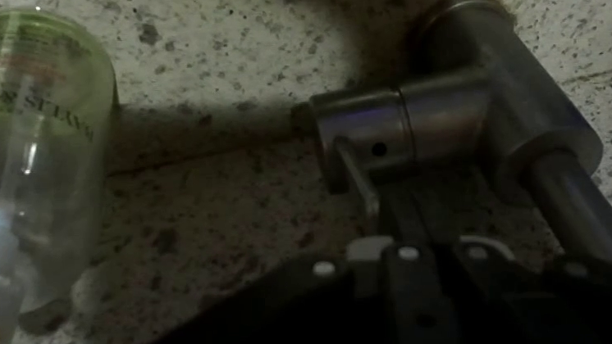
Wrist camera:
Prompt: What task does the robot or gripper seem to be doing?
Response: It seems to be reaching for the lever of a metal faucet, perhaps to turn it.

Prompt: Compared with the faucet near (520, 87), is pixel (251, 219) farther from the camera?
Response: yes

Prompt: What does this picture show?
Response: It shows a dimly lit close-up of a dark gripper near a metal faucet on a speckled surface, with a clear, green-labelled bottle to the left.

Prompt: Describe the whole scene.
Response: A metal faucet with a small lever stands on a speckled stone-like surface in dim light. A clear bottle with a greenish label is at the left. Dark gripper fingers reach in from the bottom, close to the lever.

